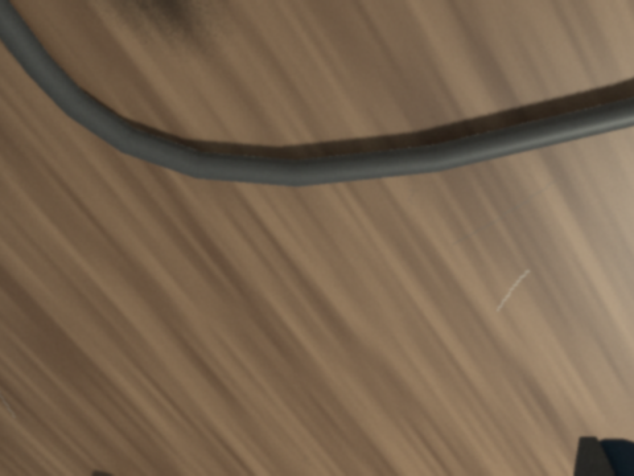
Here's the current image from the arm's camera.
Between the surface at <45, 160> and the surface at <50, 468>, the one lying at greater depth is the surface at <50, 468>.
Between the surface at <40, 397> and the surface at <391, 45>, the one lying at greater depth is the surface at <40, 397>.
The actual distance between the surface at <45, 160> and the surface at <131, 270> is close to 3 centimeters.
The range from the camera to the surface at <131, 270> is 17 centimeters.
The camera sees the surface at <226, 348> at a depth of 18 centimeters.
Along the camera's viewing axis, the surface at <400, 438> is 19 centimeters out.
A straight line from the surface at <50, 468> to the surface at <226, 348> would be 6 centimeters long.
